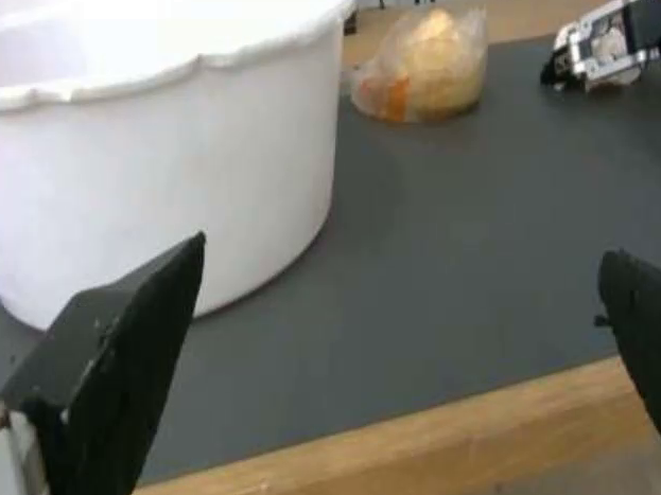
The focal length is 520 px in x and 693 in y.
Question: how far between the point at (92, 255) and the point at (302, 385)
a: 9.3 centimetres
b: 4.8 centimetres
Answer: a

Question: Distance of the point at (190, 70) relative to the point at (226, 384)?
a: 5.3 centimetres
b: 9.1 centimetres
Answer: b

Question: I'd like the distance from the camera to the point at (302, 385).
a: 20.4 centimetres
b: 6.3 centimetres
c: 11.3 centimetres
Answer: a

